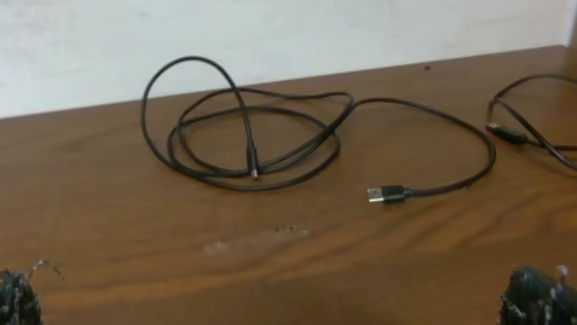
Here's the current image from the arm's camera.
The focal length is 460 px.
[request] camera to the spot at 264,153 distance pls
(in inches) Tell me briefly.
[reply] From the viewpoint of this photo, the spot at 264,153 is 18.6 in away.
[request] Given 8 in, is the spot at 453,126 nearer the camera than that?
[reply] No
[request] Say the depth of the spot at 170,111. (in inches) Tell me briefly.
[reply] In camera coordinates, the spot at 170,111 has a depth of 21.9 in.
[request] How far is the spot at 566,207 from me, looking through this camera in inches? Tell me briefly.
[reply] In camera coordinates, the spot at 566,207 has a depth of 15.2 in.
[request] In the actual world, the spot at 170,111 is how far from the spot at 453,126 in inches? Tell me briefly.
[reply] The spot at 170,111 and the spot at 453,126 sit about 12.8 in from each other.
